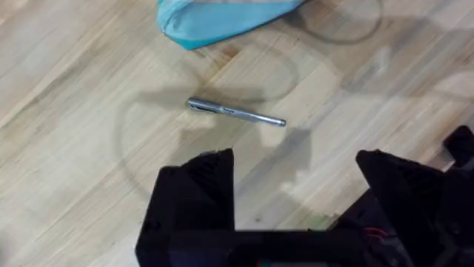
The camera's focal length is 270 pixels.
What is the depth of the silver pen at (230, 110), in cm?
38.1
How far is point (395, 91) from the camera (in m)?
0.410
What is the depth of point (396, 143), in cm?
41.7
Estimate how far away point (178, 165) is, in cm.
38.4
